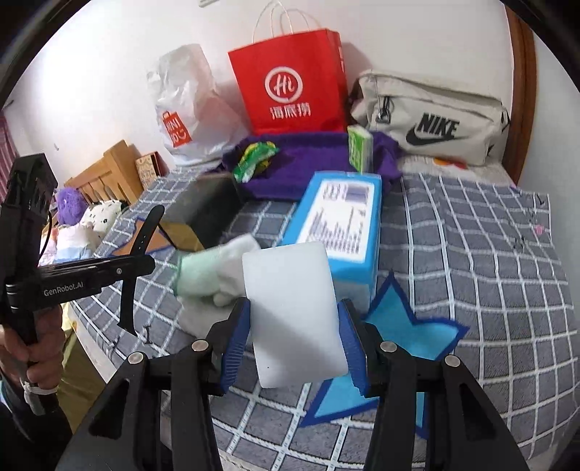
[request] Length of the straight line joining the strap near (143, 232) and the white sponge block near (293, 311)? (Unit: inches) A rough figure will do. Say it as you would aloud.
[reply] Seven inches
[request] How do the strap near (143, 232) and the white sponge block near (293, 311) compare, which is closer to the camera?
[reply] The white sponge block
[request] Please report the distance between the lens and the spot at (391, 259). (Unit: inches) A rough figure will do. Say it as you would aloud.
[reply] Nine inches
[request] For the spot at (394, 383) and the spot at (392, 226), which is farther from the camera?
[reply] The spot at (392, 226)
[request] Check which of the spot at (234, 336) and the spot at (127, 121) is farther from the camera.
[reply] The spot at (127, 121)
[request] Need to know the nearer one: the spot at (148, 231) or the spot at (304, 428).
[reply] The spot at (304, 428)
[request] How far does the spot at (392, 226) sit from the spot at (127, 121)? (Unit: inches) A rough figure will do. Say it as you would aloud.
[reply] Forty-three inches
